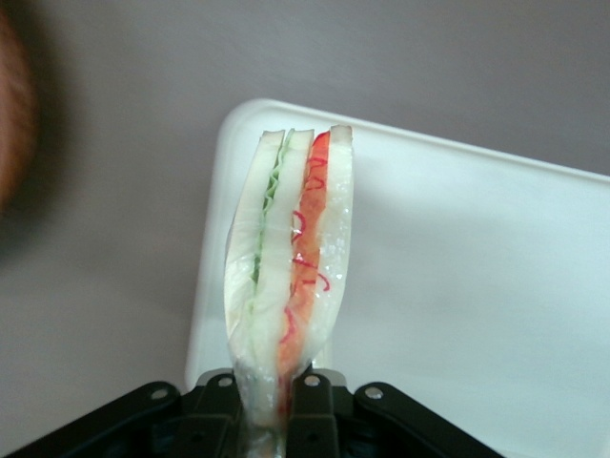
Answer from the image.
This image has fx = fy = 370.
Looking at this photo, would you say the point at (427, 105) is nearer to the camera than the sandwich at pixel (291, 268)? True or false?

False.

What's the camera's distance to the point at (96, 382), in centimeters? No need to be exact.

Roughly 34cm.

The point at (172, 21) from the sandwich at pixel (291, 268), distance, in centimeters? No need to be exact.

Roughly 21cm.

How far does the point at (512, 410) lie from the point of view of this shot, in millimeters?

Roughly 314mm.

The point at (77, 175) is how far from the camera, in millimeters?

Roughly 286mm.

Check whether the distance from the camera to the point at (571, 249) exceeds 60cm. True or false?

False.

